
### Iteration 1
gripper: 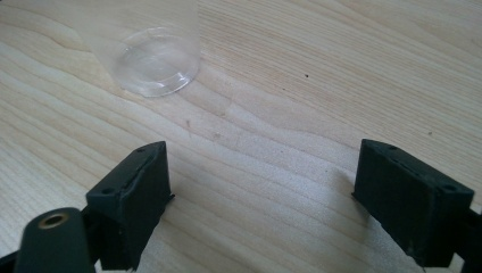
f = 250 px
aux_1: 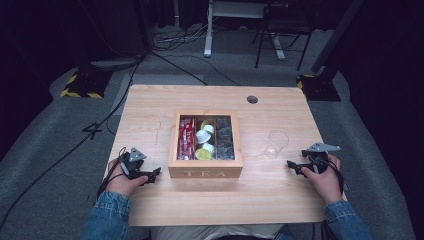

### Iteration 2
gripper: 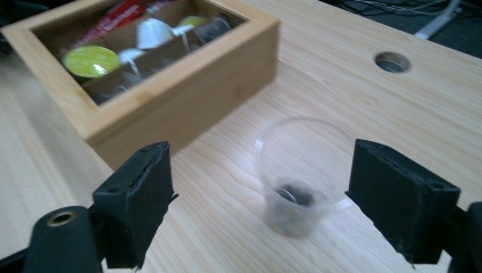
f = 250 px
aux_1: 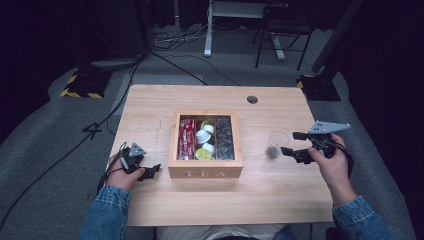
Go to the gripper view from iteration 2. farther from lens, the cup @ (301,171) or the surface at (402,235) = the cup @ (301,171)
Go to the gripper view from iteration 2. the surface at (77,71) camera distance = 0.258m
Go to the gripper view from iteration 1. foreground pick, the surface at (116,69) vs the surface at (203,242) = the surface at (203,242)
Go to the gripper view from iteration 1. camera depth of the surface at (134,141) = 0.114m
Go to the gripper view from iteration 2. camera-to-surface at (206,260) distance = 0.211m
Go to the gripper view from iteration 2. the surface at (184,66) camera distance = 0.230m
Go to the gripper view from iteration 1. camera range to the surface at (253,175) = 0.105m
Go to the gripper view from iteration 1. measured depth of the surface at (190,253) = 0.091m
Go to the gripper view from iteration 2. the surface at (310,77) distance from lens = 0.342m
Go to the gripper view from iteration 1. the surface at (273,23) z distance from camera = 0.154m
